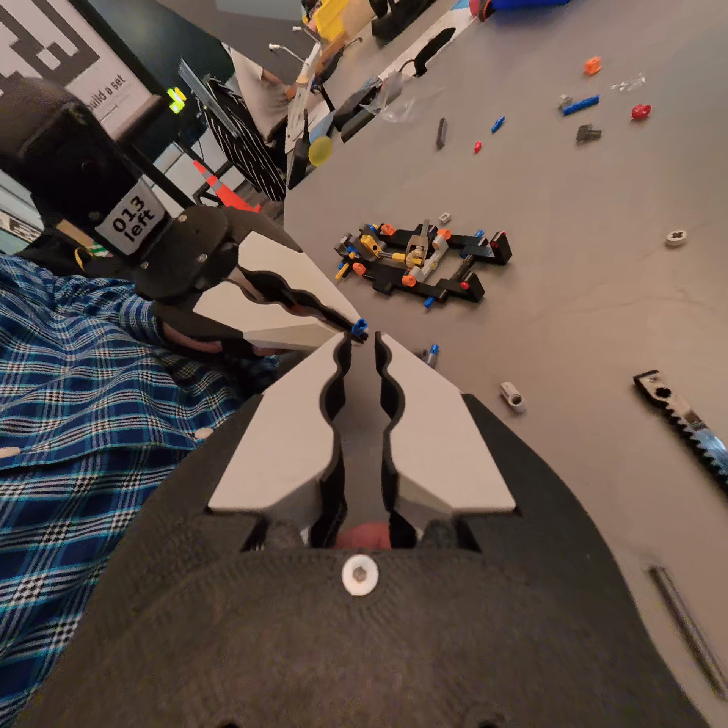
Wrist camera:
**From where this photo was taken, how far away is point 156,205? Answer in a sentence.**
Measured from the camera, point 156,205 is 192 mm away.

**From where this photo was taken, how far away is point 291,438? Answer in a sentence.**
Measured from the camera, point 291,438 is 79 mm away.

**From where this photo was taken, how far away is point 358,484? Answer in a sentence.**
Measured from the camera, point 358,484 is 190 mm away.

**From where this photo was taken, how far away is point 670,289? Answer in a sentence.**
Measured from the camera, point 670,289 is 149 mm away.

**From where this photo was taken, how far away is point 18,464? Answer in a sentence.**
Measured from the camera, point 18,464 is 121 mm away.

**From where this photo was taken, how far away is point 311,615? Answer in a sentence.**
Measured from the camera, point 311,615 is 45 mm away.

